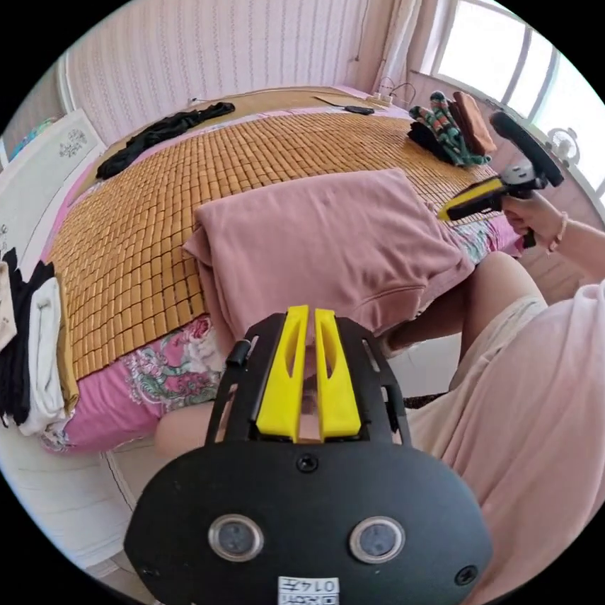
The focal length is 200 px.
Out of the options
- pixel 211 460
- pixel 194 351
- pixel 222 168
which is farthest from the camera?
pixel 222 168

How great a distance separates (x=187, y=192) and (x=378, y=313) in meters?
0.450

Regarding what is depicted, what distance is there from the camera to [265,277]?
23.7cm

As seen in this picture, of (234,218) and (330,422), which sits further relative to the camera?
(234,218)

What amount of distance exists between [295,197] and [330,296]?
0.537 feet

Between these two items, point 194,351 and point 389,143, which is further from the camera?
point 389,143

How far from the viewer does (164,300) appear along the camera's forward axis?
0.256m

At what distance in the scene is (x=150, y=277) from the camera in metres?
0.272

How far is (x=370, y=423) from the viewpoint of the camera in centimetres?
5.9

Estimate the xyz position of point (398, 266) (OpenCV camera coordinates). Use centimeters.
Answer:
(13.3, -5.1, 25.3)

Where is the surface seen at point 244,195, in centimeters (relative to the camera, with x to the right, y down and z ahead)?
(-9.1, -16.3, 27.3)

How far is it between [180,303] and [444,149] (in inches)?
33.42

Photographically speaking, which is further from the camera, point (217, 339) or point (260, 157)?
point (260, 157)

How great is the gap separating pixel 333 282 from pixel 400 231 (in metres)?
0.139

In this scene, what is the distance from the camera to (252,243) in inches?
9.76

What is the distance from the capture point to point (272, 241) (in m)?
0.254

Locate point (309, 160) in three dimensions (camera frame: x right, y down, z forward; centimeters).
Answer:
(1.2, -34.8, 41.5)

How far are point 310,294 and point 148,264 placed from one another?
0.933 feet

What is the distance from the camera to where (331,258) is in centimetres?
26.0

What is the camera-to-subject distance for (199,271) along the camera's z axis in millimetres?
268

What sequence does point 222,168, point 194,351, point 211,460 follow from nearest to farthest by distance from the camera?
1. point 211,460
2. point 194,351
3. point 222,168

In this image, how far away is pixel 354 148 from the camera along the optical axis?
45.1 centimetres

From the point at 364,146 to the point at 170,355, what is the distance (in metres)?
0.674
